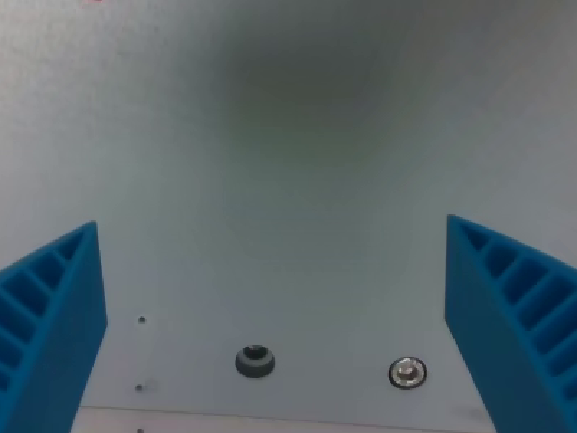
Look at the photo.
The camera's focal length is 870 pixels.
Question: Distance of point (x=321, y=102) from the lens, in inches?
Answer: Its depth is about 12.9 inches.

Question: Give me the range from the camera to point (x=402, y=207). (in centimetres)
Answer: I'd say 34.4 centimetres.

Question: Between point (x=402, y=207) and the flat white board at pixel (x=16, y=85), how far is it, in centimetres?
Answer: It's about 15.5 centimetres.

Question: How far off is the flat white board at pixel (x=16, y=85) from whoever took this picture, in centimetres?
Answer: 32.2 centimetres, roughly.

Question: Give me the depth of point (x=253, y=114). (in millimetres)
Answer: Somewhere near 328 millimetres.

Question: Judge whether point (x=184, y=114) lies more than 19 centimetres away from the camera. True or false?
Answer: True

